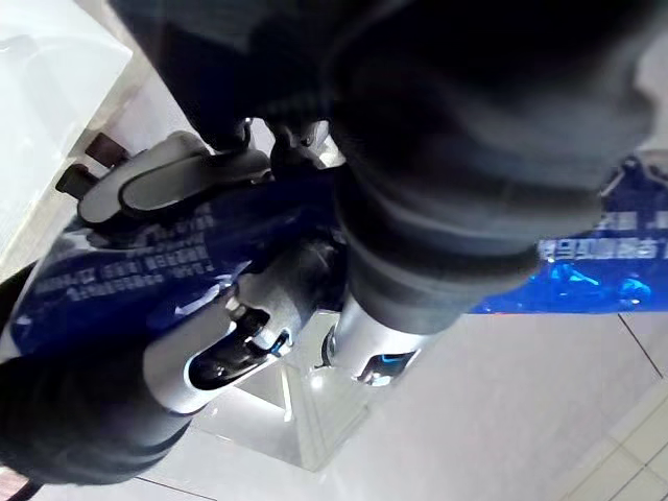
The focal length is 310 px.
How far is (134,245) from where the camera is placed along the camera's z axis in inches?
4.21

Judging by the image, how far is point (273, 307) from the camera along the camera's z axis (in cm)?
9.1

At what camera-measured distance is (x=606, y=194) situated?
109mm

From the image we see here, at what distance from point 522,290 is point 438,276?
0.07 meters

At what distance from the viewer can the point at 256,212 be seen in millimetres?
113

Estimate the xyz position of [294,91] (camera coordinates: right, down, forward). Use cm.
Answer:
(-1.3, -4.7, 8.7)

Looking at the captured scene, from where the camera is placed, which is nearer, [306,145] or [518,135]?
[518,135]

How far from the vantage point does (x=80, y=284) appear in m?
0.10

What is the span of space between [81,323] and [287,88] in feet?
0.31

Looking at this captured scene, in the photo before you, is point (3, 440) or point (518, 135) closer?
point (518, 135)

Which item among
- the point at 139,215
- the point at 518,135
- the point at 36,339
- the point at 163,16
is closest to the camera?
the point at 518,135

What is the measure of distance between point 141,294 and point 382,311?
76 millimetres

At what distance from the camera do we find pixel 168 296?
0.10 m

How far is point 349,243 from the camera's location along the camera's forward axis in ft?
0.26

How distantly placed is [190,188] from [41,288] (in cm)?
5.9

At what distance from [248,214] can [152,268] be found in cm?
3.5

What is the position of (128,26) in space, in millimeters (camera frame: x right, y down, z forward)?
(-52, -57, 76)

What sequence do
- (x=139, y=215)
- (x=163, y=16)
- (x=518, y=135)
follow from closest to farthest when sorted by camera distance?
(x=518, y=135), (x=163, y=16), (x=139, y=215)

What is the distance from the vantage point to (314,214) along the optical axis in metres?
0.10

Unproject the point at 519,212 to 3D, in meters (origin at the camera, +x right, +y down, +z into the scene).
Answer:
(0.033, -0.009, 0.058)

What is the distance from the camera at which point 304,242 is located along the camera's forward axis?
0.318 feet

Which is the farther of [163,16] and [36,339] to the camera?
[36,339]

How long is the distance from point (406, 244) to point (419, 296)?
0.64 inches
